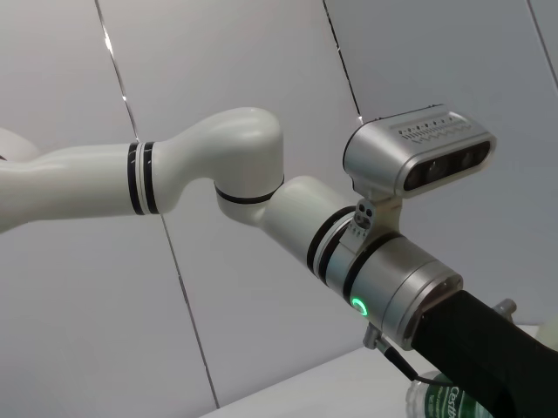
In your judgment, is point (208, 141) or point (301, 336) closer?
point (208, 141)

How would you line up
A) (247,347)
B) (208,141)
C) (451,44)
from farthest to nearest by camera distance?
(247,347), (451,44), (208,141)

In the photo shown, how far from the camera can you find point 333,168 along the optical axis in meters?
0.948

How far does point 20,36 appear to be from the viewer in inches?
31.54

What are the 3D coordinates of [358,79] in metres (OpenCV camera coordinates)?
(0.133, -0.236, 0.954)

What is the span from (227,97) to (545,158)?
50.0 centimetres

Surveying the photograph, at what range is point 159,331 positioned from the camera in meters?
0.812

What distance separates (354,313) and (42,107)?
1.978 ft

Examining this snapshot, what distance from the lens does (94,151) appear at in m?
0.430

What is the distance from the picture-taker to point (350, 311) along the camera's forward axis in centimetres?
92.2

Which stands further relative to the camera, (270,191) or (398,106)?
(398,106)

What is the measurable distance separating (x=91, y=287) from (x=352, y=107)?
0.547 meters

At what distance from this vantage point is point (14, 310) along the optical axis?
2.454 feet

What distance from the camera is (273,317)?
0.874m

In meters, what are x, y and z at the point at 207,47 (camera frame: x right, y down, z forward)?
(-0.131, -0.275, 0.896)

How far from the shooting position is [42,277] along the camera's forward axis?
765 mm

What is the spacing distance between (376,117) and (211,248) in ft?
1.223

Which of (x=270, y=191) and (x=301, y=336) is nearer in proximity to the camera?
(x=270, y=191)

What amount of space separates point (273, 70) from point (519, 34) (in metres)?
0.422

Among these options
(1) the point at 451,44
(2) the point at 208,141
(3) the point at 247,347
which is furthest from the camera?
(3) the point at 247,347

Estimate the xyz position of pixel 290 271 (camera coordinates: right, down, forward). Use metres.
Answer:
(0.010, 0.104, 0.895)

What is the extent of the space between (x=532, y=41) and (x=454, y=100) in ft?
0.497

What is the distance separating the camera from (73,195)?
41.9 cm
